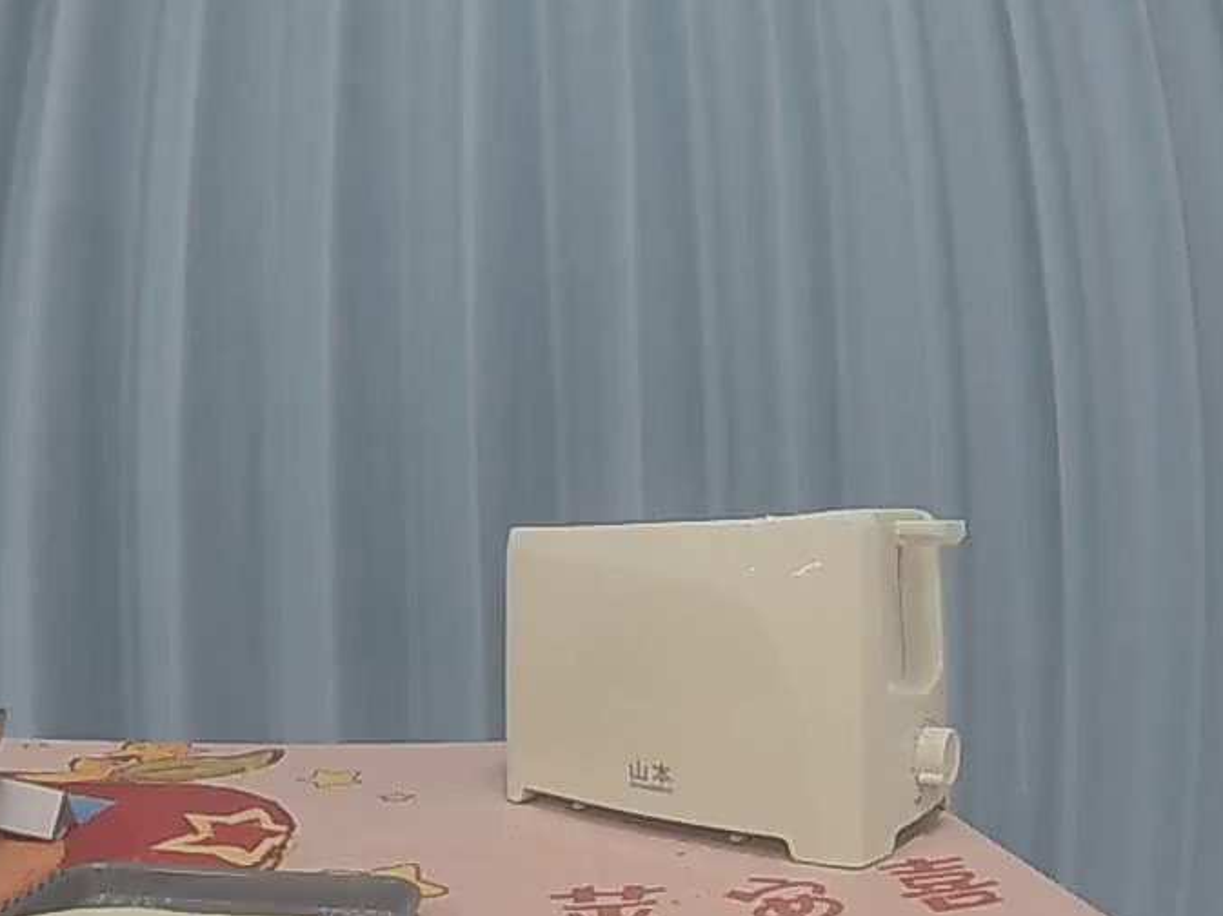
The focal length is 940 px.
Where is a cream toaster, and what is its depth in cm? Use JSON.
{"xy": [693, 669], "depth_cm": 44.6}
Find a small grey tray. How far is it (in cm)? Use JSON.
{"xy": [366, 913], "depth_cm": 35.4}
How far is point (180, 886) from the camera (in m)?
0.366
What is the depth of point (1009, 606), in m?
1.184
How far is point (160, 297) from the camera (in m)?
1.177
